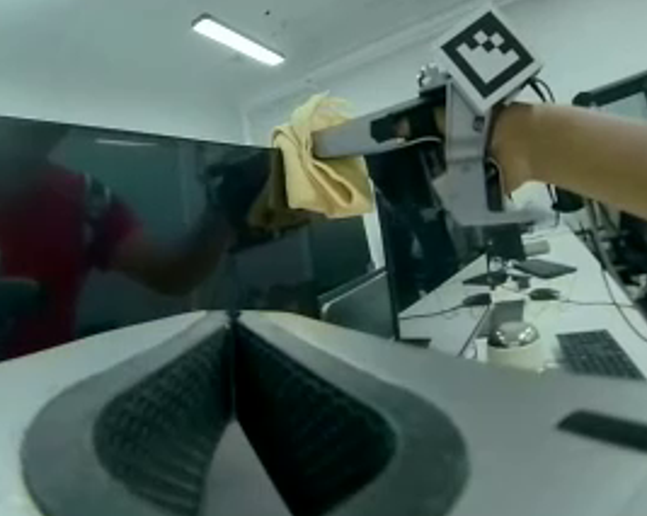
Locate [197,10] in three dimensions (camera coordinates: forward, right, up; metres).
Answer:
(2.796, -1.140, 2.337)

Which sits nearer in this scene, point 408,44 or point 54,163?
point 54,163

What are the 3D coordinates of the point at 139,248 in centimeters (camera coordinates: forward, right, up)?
(21.4, -11.3, 0.1)

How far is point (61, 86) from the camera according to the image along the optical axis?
255.8 centimetres

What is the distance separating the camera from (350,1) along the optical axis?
3.273 meters

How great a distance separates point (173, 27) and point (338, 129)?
12.038ft

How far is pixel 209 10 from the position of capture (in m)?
2.856

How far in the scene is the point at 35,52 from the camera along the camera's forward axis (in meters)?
2.267

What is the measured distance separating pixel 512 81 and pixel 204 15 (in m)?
2.892

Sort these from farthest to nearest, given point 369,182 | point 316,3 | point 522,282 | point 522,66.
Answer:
1. point 316,3
2. point 522,282
3. point 369,182
4. point 522,66

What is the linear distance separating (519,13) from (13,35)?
5043 mm

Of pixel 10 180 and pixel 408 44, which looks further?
pixel 408 44

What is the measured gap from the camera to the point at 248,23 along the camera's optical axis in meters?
3.225

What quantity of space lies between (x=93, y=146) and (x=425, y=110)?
247mm

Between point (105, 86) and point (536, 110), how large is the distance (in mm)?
3884

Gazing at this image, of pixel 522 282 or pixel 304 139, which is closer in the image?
pixel 304 139

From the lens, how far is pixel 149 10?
2.549m

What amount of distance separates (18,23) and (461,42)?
3829 mm

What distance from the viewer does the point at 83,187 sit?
0.178m

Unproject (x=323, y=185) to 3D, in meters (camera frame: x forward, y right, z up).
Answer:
(0.313, 0.001, 0.061)

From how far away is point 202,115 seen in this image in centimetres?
404.6

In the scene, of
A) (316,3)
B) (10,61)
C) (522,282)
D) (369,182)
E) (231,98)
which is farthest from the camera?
(231,98)

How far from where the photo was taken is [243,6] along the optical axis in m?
2.929
